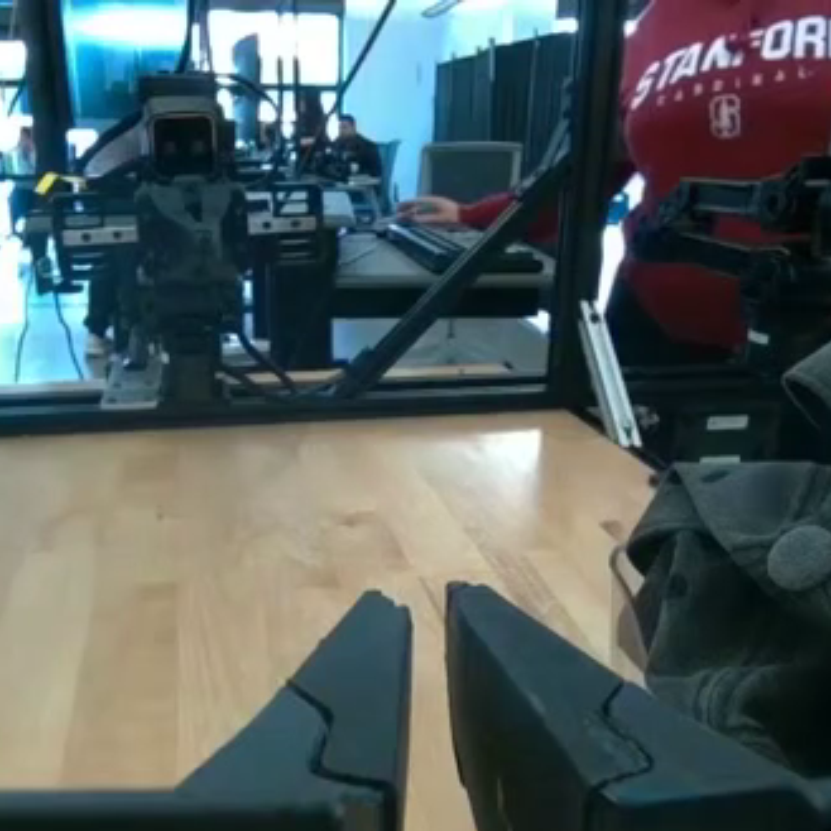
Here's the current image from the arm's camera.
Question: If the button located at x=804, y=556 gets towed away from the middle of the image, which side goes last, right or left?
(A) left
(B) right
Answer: A

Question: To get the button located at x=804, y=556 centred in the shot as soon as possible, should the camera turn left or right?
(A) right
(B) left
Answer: A

